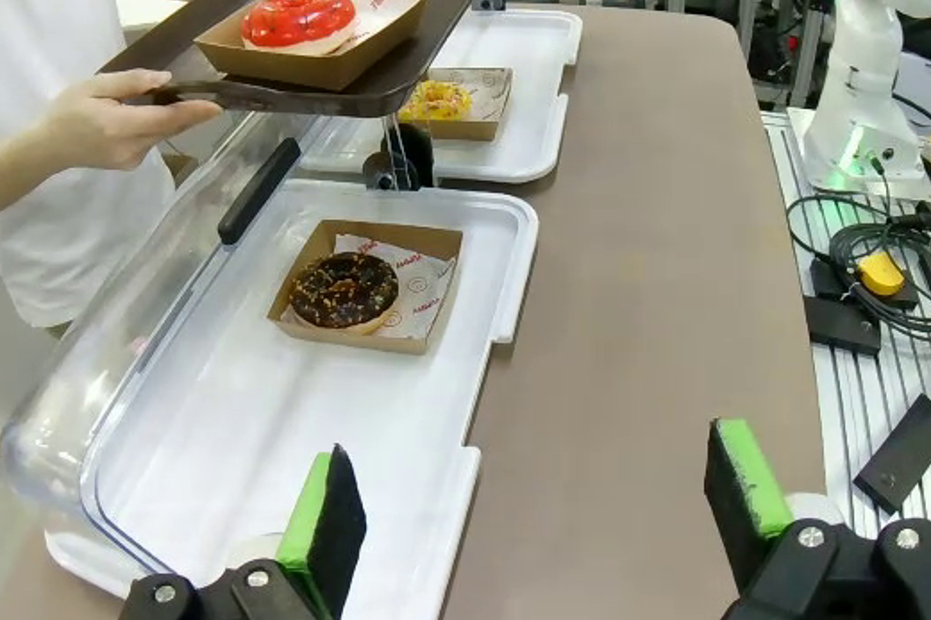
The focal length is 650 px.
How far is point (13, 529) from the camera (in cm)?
126.3
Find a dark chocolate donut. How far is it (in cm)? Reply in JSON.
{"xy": [345, 288], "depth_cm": 54.2}
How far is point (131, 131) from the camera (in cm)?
42.9
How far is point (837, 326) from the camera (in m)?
0.68
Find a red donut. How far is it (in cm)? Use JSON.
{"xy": [302, 20], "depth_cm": 47.0}
